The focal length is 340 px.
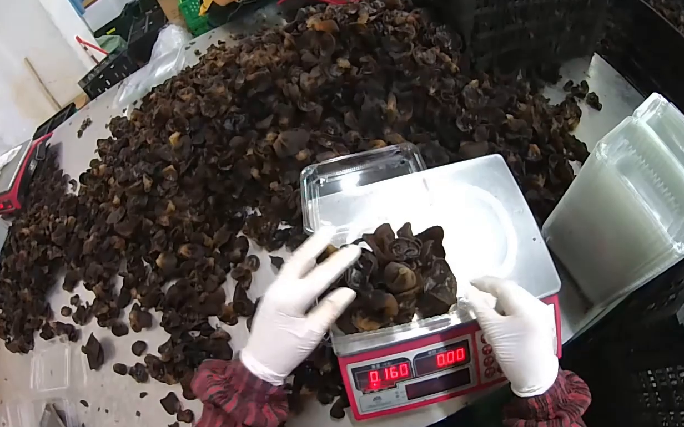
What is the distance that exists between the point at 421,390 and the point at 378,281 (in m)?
0.17

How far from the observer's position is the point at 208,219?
0.59 m

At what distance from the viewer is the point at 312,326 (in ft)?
0.98

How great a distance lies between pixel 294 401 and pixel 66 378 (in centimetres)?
51.0

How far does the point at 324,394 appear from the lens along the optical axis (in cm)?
43.5

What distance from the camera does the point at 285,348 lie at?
0.29m

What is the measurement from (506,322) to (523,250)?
0.491 feet

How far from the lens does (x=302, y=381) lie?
445 millimetres

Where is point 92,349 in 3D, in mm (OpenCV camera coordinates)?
(-488, 268, 497)

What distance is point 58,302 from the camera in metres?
0.62

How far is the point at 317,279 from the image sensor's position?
0.31 metres

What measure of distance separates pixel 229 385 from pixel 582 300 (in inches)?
21.14

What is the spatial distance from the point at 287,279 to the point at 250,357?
0.269 feet

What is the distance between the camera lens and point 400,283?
13.96 inches

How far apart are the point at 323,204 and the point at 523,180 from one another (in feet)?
1.14

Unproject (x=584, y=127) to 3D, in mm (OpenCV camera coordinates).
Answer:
(534, -191, 595)

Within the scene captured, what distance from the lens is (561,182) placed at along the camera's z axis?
1.694ft

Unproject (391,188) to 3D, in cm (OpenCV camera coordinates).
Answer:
(6.7, -3.4, 45.7)
